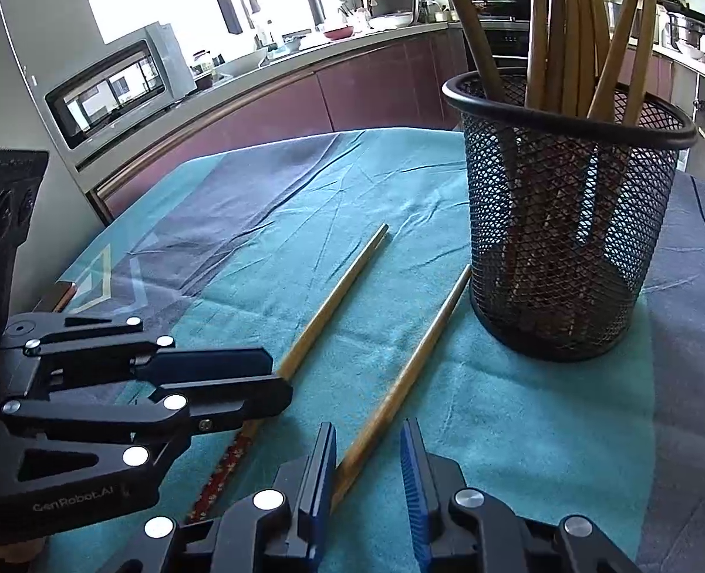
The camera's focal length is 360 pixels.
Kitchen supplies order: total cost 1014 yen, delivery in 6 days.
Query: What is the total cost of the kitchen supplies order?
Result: The total cost of the order is 1014 yen.
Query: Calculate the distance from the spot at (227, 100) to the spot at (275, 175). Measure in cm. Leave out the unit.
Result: 55.3
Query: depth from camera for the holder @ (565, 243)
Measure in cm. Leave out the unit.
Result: 9.6
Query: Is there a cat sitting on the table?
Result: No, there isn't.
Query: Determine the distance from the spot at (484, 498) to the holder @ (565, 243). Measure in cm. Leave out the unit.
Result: 7.7
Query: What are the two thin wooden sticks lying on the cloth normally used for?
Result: They look like chopsticks, which are normally used for picking up and eating food.
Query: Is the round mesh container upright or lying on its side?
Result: The mesh container is standing upright.
